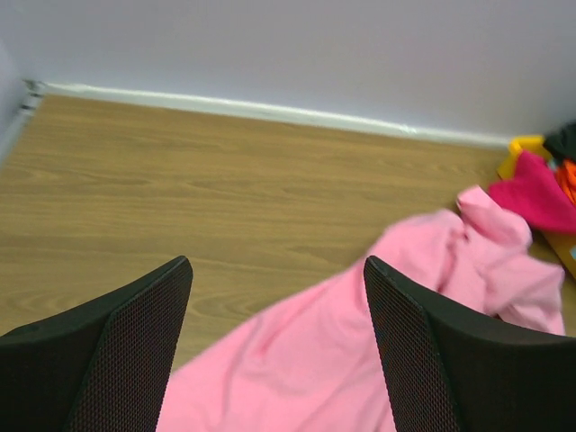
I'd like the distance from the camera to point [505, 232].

16.0 inches.

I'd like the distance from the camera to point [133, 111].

20.5 inches.

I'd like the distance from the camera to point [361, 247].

17.6 inches.

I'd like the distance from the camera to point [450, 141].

24.0 inches.

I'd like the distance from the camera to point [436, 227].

16.2 inches.

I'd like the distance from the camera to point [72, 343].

2.8 inches.

